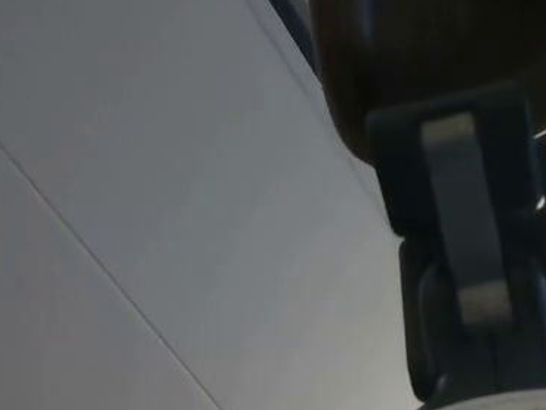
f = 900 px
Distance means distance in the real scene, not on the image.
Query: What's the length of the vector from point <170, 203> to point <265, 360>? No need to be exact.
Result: around 8in
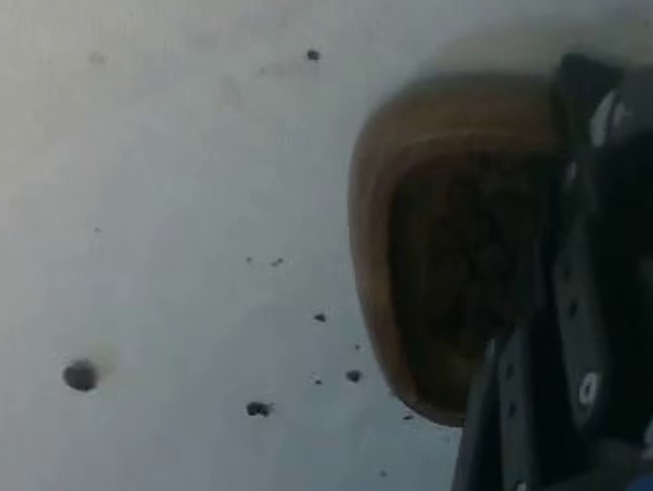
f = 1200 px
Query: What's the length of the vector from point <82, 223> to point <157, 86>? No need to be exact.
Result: around 2in
